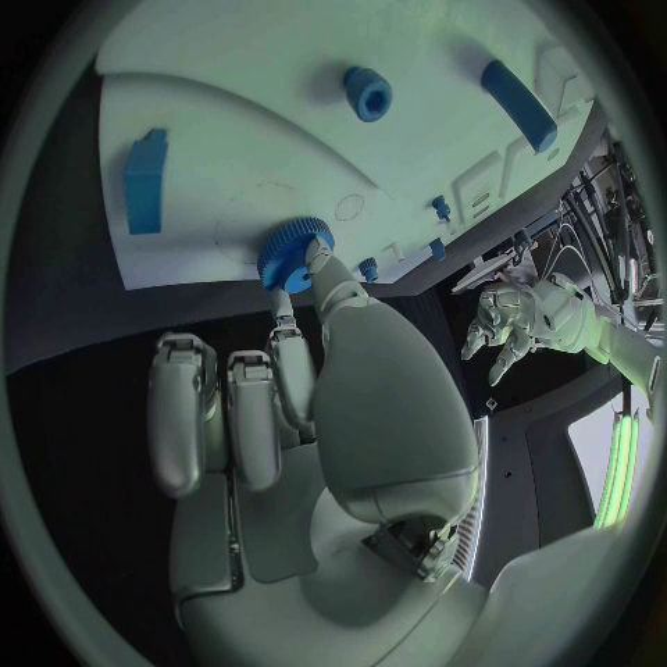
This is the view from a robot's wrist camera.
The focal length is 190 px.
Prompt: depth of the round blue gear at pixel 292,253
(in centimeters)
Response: Around 12 cm.

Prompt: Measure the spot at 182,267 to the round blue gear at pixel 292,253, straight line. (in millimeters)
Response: Around 78 mm.

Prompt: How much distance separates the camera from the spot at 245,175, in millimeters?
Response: Around 74 mm.

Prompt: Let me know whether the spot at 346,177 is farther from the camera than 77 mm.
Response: Yes.

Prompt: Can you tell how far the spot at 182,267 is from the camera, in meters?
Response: Around 0.10 m.

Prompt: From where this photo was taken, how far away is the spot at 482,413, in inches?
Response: Around 85 in.

